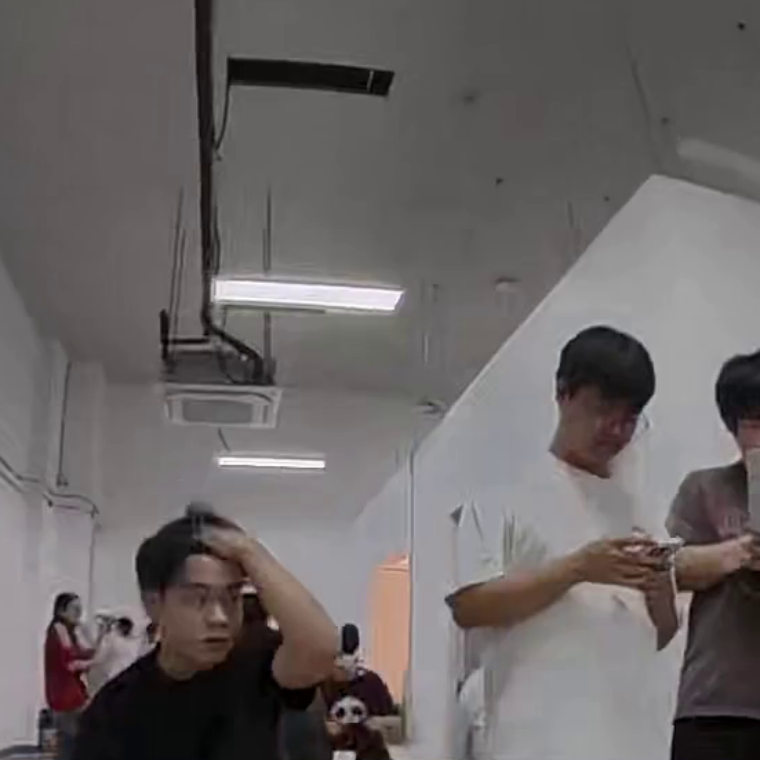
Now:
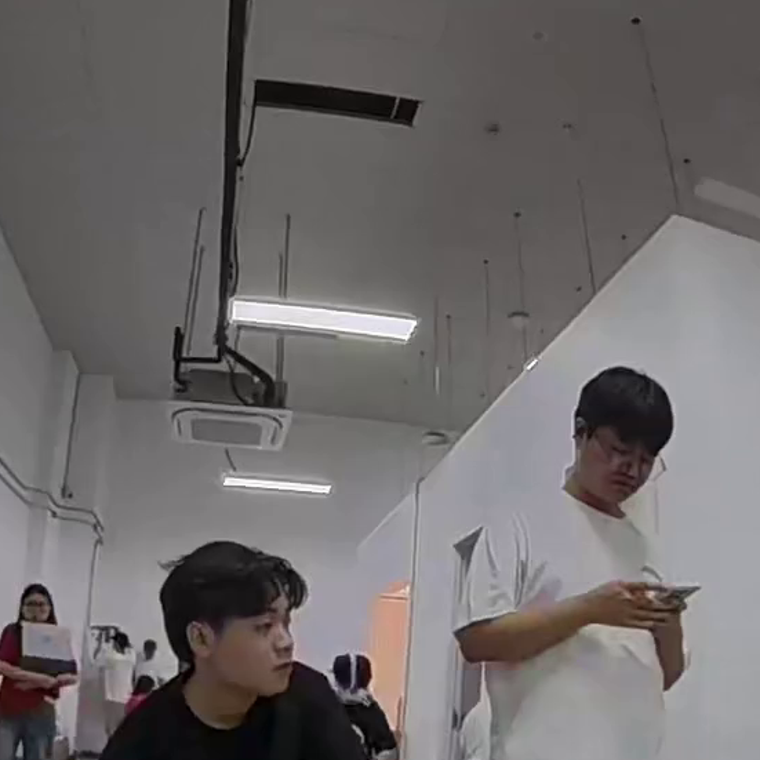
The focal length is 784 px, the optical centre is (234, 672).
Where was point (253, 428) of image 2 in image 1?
[244, 407]
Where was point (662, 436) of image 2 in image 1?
[644, 394]
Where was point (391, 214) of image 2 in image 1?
[371, 186]
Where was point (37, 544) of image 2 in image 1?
[35, 532]
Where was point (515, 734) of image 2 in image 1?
[508, 698]
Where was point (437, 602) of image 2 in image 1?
[437, 572]
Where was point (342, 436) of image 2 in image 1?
[334, 410]
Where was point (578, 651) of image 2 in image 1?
[568, 612]
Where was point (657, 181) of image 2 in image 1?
[636, 141]
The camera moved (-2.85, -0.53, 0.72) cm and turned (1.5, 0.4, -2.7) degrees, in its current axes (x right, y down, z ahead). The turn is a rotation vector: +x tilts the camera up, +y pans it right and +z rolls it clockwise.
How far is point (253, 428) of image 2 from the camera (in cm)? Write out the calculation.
In image 1: (244, 407)
Lens distortion: too large to triangulate
Estimated depth: about 666.6 cm
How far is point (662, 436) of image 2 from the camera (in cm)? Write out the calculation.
In image 1: (644, 394)
Lens distortion: too large to triangulate
Estimated depth: about 135.7 cm
